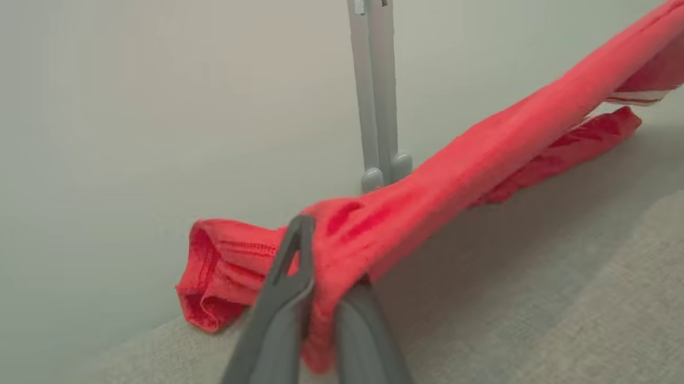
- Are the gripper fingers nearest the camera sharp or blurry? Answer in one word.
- Blurry
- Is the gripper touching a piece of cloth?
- Yes, the gripper's fingers are holding a piece of cloth.
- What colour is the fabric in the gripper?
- Bright red
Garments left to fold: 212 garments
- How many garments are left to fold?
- 212 garments
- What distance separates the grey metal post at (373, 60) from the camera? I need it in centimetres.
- Depth: 56 cm.
